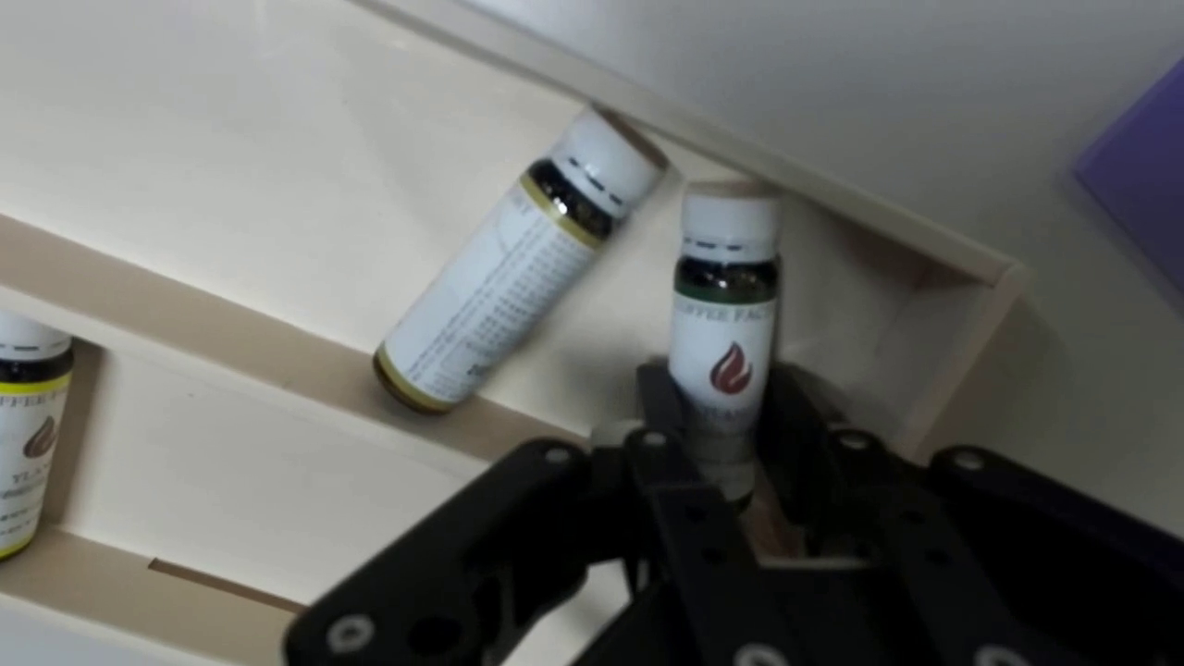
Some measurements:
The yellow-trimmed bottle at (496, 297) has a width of 2.5 cm.
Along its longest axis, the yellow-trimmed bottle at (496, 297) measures 8.0 cm.
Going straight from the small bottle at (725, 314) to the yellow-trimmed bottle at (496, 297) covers 4.9 cm.
